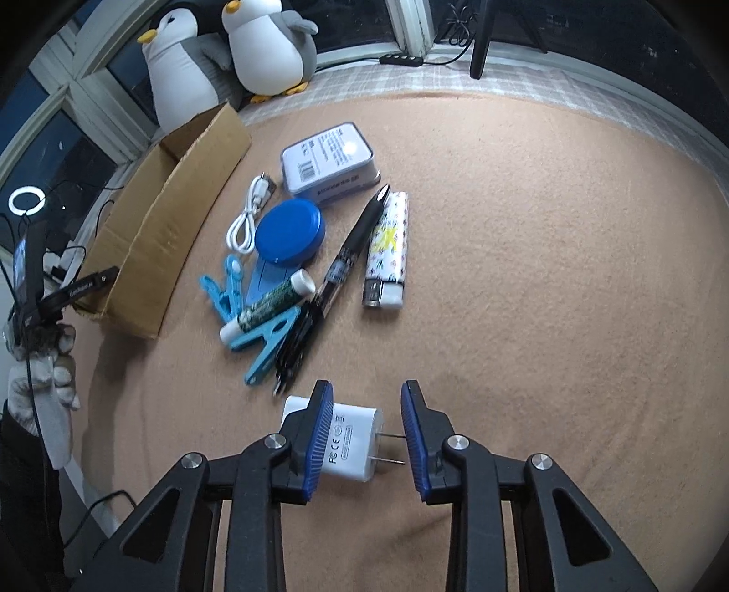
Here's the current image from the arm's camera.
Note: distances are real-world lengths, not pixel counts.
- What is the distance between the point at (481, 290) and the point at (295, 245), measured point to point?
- roughly 4.6 in
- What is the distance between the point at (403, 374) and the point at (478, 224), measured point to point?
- roughly 4.2 in
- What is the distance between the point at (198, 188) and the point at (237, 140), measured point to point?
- roughly 3.3 in
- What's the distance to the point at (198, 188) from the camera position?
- I'd say 8.4 in.
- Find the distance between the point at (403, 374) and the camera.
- Somewhere near 5.8 in.
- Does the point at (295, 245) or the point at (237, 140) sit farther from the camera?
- The point at (237, 140), it's more distant.
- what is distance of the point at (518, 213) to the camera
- Estimated at 6.4 in.
